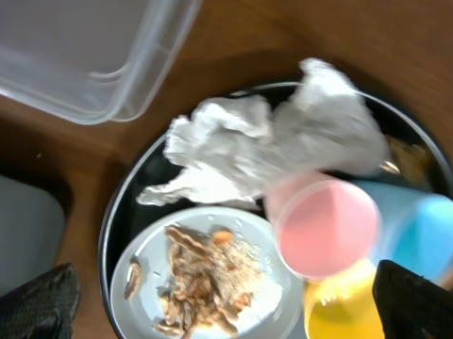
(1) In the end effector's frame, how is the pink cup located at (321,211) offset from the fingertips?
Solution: right 6.5 centimeters, down 5.0 centimeters, forward 11.1 centimeters
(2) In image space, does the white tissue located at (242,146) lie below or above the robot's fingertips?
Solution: above
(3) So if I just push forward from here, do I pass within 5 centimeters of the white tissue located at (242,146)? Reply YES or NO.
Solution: YES
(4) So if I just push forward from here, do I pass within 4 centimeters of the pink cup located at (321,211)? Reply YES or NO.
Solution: NO
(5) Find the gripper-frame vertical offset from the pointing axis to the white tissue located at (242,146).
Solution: down 2.0 centimeters
